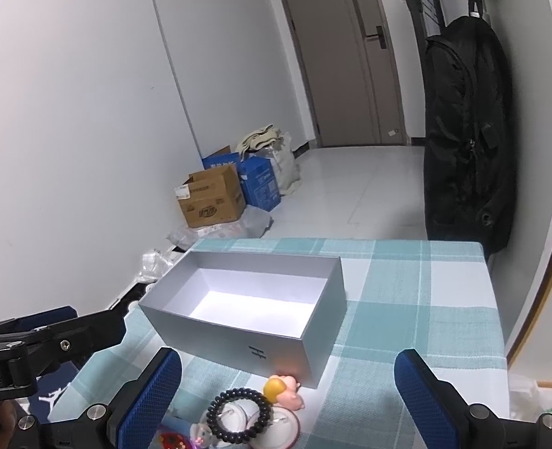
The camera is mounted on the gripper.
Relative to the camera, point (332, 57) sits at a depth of 214.5 cm.
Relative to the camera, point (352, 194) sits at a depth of 154.3 cm.
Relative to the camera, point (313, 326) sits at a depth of 18.5 cm.
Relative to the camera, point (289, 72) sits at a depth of 230.5 cm.
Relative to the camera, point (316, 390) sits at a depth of 19.2 cm.
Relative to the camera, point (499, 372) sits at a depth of 14.8 cm.
